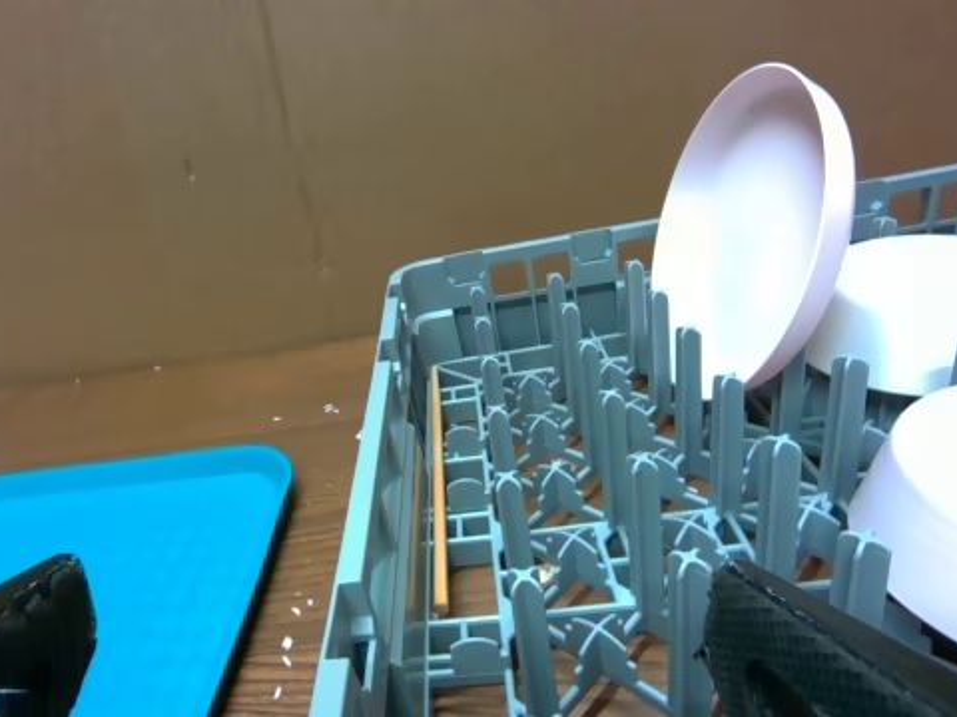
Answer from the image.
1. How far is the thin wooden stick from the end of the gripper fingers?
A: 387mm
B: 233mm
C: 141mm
A
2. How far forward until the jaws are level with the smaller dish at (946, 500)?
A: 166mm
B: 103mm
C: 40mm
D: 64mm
B
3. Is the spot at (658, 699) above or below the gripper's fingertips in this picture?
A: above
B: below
B
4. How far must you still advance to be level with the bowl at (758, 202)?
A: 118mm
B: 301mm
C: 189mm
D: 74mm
B
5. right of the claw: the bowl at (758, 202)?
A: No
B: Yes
B
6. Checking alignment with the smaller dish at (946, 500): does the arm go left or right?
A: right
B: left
A
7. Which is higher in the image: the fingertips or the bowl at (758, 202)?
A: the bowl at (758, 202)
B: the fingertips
A
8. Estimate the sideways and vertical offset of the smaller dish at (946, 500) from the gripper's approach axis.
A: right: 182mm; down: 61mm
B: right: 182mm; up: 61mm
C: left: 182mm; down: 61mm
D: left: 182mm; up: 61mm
A
